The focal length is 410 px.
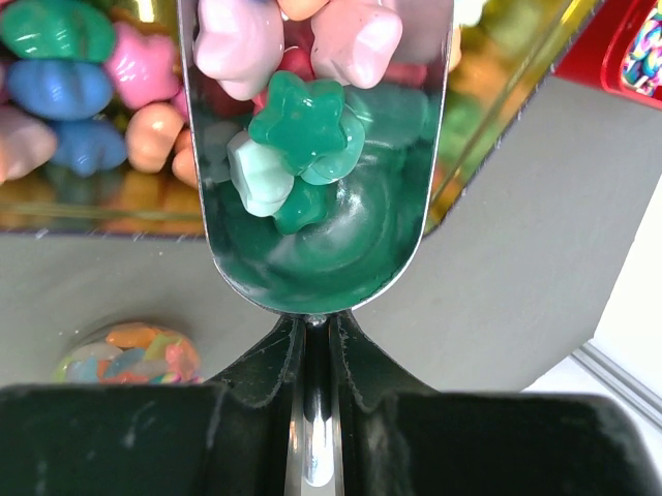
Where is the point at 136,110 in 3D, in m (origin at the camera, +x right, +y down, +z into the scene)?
(-0.064, -0.046, 0.131)

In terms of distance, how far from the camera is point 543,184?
0.327 metres

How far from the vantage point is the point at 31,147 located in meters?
0.107

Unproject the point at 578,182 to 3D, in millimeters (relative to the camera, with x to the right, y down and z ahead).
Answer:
(218, -61, 353)

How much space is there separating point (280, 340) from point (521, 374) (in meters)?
0.584

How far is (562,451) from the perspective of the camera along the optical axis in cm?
3.1

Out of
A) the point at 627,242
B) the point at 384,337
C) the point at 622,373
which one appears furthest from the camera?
the point at 622,373

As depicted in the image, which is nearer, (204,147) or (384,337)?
(204,147)

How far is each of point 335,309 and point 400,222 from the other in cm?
3.1

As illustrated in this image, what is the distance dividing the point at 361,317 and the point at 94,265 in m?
0.185

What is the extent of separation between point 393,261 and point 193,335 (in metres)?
0.157

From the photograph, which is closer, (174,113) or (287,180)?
(287,180)

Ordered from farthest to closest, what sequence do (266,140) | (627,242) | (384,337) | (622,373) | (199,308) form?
(622,373), (627,242), (384,337), (199,308), (266,140)

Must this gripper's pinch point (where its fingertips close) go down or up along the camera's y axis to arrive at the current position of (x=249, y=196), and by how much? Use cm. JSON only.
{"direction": "up", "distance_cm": 3.5}

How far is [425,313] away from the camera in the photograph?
0.350m

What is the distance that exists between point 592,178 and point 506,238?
0.103 meters

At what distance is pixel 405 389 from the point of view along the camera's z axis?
7.4 cm

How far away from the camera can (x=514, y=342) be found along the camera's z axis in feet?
1.627

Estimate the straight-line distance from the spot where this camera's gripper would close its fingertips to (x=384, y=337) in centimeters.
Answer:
20.1

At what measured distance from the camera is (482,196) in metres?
0.295

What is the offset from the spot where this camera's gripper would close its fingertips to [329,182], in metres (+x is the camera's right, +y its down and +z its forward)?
(0.003, -0.040, -0.034)

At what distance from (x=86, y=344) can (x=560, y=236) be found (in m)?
0.402

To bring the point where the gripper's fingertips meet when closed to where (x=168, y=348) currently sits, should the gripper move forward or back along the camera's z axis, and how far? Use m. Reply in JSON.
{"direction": "forward", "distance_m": 0.049}

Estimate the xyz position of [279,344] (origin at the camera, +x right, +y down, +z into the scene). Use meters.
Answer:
(-0.013, 0.023, 0.099)

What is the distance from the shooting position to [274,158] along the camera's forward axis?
0.355 ft

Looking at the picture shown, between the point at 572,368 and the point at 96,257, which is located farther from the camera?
the point at 572,368

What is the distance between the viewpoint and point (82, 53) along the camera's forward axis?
0.111m
